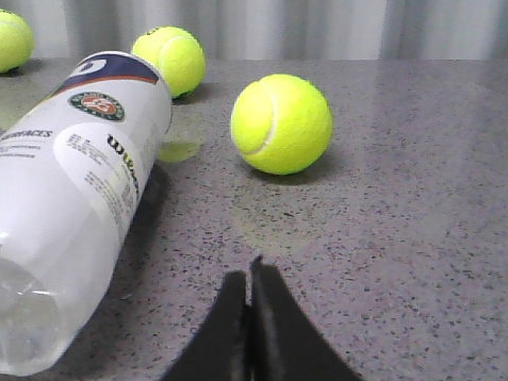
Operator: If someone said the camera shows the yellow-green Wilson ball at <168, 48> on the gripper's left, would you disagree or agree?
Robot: agree
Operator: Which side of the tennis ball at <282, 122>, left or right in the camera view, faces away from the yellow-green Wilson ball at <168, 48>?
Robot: right
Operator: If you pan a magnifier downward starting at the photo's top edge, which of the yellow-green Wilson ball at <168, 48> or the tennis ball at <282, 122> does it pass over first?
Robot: the yellow-green Wilson ball
